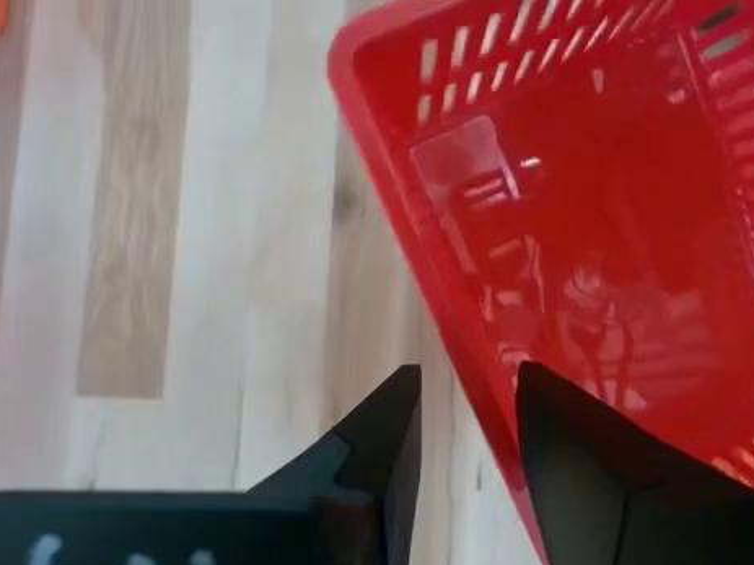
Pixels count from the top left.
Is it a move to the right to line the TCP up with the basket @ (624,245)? yes
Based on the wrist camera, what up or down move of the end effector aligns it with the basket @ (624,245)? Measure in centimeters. 0.8 centimeters up
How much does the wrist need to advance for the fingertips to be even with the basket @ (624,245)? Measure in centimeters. 8.1 centimeters
